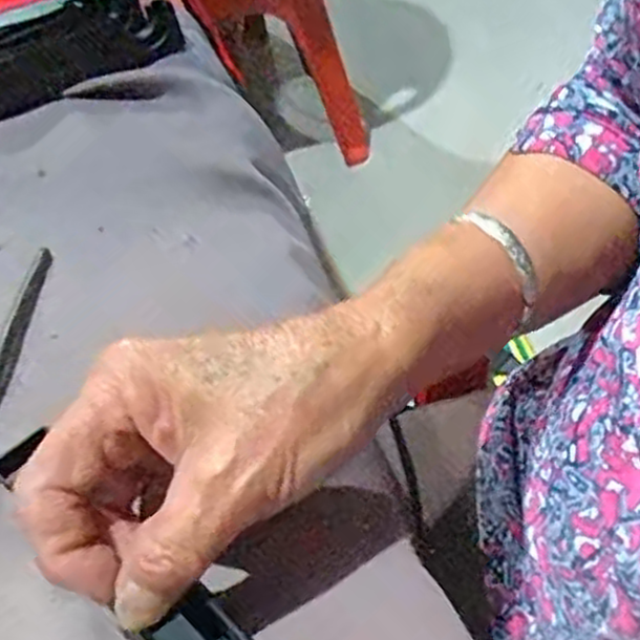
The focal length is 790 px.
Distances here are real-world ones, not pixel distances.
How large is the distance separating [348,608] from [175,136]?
1.033 feet

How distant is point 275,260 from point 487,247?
0.554 ft

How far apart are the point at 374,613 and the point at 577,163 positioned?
0.197 m

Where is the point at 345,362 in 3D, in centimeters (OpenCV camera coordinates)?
(0.9, 1.4, 24.2)

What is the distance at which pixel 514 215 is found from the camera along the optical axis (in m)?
0.320

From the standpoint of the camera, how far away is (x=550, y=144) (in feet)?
1.089

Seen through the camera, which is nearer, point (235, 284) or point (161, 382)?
point (161, 382)

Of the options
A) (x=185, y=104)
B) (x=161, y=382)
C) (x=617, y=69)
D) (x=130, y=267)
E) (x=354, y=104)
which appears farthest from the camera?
(x=354, y=104)

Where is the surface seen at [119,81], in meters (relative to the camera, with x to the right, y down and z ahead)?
(-0.128, -0.154, 0.546)

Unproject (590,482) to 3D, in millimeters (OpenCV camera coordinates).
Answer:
(108, 65, 299)

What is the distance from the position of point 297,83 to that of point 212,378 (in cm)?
162.2

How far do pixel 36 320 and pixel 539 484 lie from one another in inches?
9.77

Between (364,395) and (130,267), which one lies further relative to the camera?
(130,267)

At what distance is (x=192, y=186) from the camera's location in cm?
45.6

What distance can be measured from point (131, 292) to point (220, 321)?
47 mm

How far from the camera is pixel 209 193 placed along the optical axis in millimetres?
452

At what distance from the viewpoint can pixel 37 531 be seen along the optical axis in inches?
9.36

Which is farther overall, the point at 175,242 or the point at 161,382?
the point at 175,242

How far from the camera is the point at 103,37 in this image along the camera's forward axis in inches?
22.30

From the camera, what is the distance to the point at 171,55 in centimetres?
57.4

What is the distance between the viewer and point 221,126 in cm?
48.6

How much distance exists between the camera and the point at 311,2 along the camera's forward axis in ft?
4.421

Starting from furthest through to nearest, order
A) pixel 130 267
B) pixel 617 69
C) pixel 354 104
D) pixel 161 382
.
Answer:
1. pixel 354 104
2. pixel 130 267
3. pixel 617 69
4. pixel 161 382
